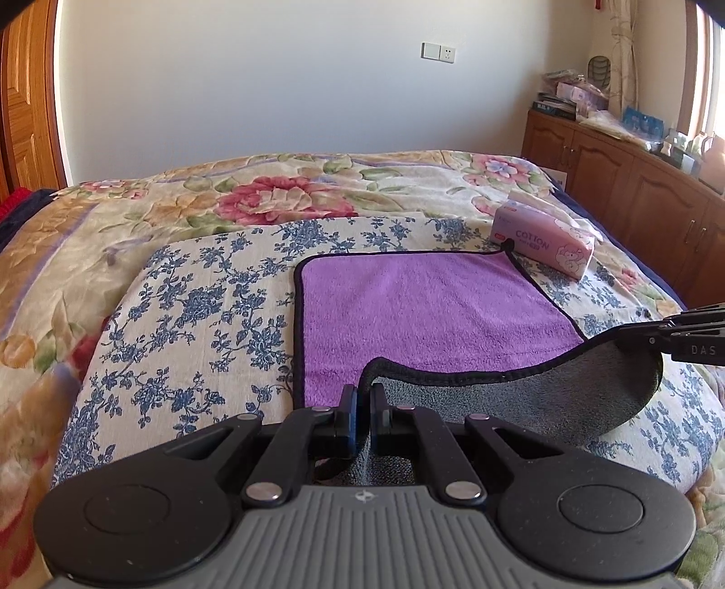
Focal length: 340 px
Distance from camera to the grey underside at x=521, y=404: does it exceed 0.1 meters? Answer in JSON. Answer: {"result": true}
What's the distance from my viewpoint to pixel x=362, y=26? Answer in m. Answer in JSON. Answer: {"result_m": 1.132}
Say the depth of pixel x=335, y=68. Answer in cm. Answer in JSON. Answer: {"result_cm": 125.6}
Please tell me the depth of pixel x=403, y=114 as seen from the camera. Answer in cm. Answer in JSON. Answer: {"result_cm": 145.9}
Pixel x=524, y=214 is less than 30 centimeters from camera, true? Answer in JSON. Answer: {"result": false}
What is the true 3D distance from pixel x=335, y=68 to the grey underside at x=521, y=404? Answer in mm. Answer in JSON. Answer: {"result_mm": 1611}
